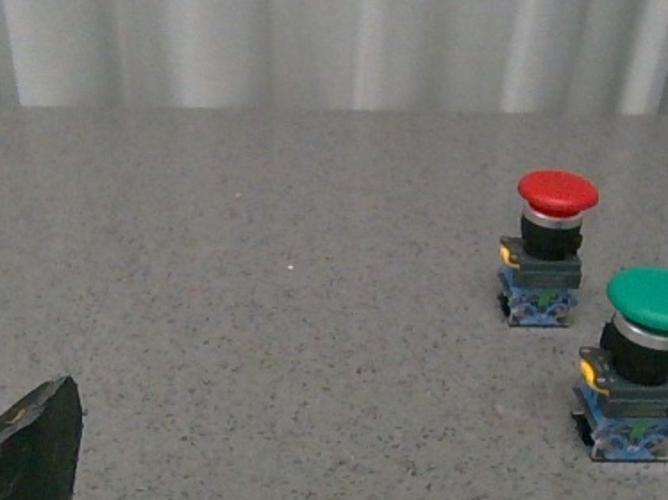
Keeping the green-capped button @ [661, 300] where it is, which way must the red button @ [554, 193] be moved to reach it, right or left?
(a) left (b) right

(b) right

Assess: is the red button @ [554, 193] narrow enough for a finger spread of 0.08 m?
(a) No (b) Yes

(b) Yes

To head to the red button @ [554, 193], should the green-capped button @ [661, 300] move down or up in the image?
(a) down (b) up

(b) up

